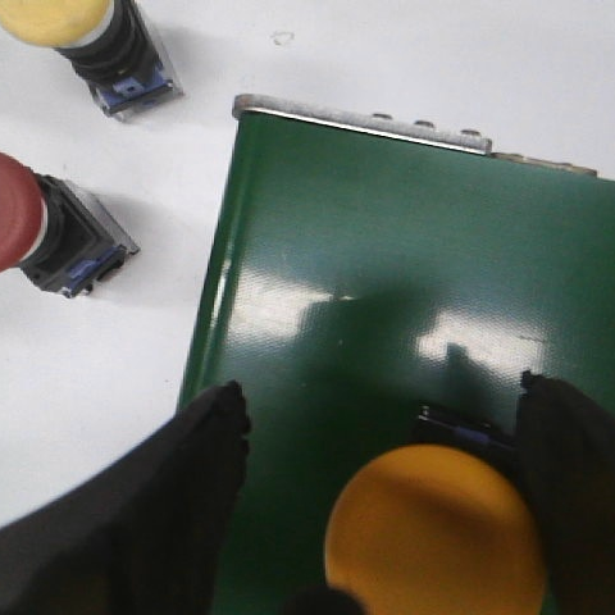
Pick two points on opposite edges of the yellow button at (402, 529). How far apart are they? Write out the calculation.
Real size ≈ 3.8 cm
Edges: (327, 529), (536, 529)
Size in pixels = 536 - 327 = 209 px
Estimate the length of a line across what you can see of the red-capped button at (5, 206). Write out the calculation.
Real size ≈ 3.3 cm
Edges: (5, 155), (5, 268)
Size in pixels = 268 - 155 = 113 px
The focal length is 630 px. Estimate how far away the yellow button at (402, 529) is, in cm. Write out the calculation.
Depth = focal length × real size / size in pixels = 630 × 3.8 / 209 = 11.5 cm
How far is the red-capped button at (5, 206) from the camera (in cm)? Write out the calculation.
Depth = focal length × real size / size in pixels = 630 × 3.3 / 113 = 18.4 cm
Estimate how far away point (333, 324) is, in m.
0.19
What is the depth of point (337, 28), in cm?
26.6
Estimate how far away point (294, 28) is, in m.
0.27
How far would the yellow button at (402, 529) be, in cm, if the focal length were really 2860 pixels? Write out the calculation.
Depth = focal length × real size / size in pixels = 2860 × 3.8 / 209 = 52.0 cm
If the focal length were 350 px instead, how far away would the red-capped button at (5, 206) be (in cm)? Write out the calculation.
Depth = focal length × real size / size in pixels = 350 × 3.3 / 113 = 10.2 cm
